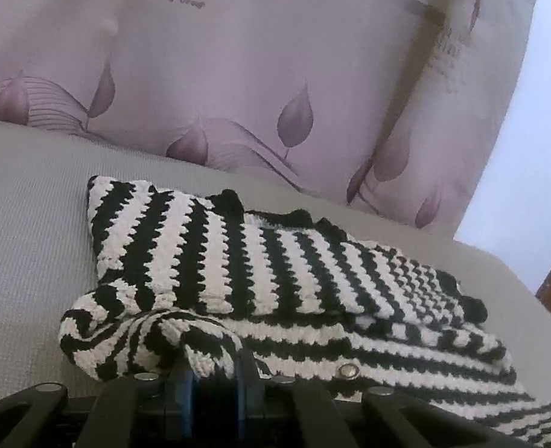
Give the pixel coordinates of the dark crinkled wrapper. I can't tell, because I don't see any dark crinkled wrapper.
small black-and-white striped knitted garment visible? Yes
